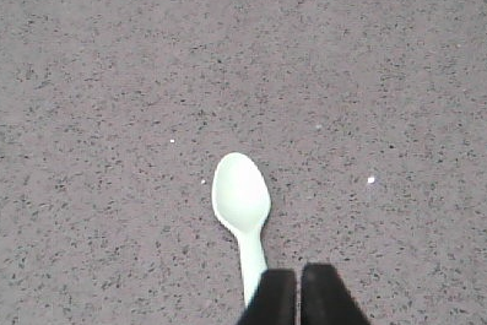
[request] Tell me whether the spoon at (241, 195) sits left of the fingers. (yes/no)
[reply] Yes
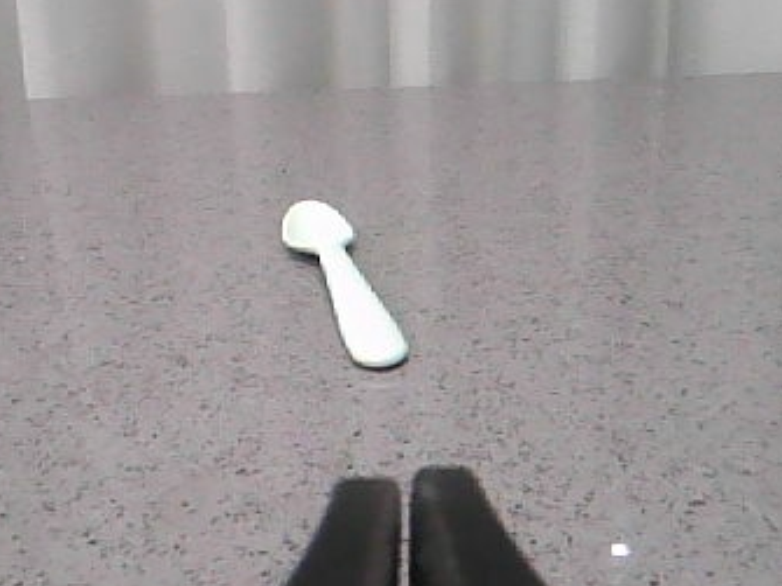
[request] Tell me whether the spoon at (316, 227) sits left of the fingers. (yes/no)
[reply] Yes
